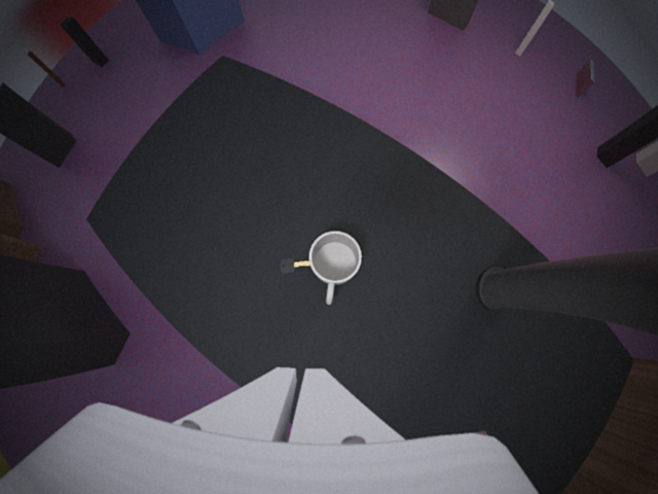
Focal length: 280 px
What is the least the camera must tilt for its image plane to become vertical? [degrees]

80

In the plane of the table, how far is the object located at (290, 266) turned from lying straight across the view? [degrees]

6

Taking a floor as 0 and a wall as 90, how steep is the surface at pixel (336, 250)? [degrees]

0

